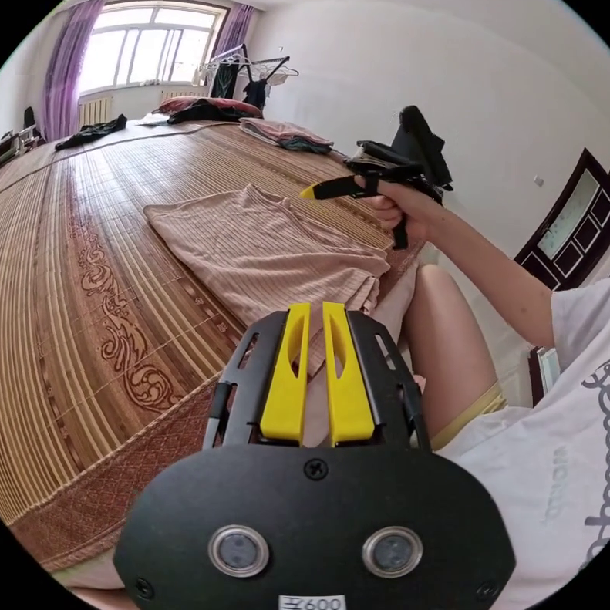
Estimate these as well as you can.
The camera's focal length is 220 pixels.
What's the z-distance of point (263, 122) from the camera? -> around 100.6 cm
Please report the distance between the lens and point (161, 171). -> around 58.1 cm
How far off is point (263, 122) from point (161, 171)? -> around 78.5 cm
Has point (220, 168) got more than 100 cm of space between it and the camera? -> no
